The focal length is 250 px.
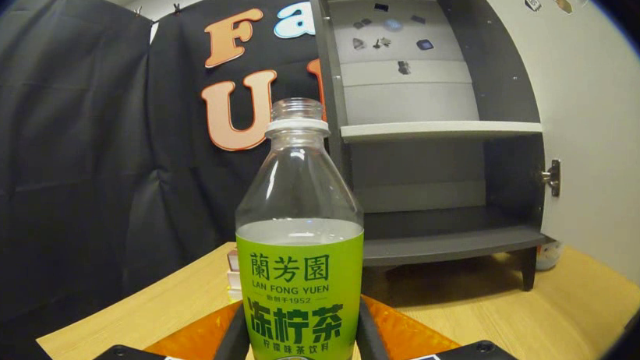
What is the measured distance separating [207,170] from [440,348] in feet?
3.07

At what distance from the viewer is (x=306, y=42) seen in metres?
0.76

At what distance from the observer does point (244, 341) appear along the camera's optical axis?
0.10m

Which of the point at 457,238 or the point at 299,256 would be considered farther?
the point at 457,238

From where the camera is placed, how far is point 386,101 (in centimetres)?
59.3

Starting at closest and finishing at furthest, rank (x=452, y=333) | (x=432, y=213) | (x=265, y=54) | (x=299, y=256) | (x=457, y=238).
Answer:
(x=299, y=256) → (x=452, y=333) → (x=457, y=238) → (x=432, y=213) → (x=265, y=54)

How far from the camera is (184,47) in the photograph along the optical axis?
829 mm

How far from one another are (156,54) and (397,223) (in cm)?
120.3

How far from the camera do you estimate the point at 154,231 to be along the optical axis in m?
0.78

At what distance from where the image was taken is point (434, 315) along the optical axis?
0.32 metres

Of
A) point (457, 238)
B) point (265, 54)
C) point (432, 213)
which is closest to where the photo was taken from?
point (457, 238)

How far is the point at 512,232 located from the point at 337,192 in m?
0.41

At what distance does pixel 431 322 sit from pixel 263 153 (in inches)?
28.70

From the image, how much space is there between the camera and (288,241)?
9.3 cm

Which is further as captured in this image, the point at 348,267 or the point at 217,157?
the point at 217,157

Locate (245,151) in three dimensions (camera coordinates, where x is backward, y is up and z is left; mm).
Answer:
(-832, 114, 259)

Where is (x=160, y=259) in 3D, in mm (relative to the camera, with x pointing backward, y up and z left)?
(-775, -351, 615)

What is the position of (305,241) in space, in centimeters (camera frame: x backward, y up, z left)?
(-9.4, -2.7, 0.5)

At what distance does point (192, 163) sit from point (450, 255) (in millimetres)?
921

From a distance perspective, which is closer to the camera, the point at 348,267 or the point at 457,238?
the point at 348,267

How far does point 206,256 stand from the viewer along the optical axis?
0.66 meters

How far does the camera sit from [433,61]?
1.827 feet

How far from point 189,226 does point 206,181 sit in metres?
0.22
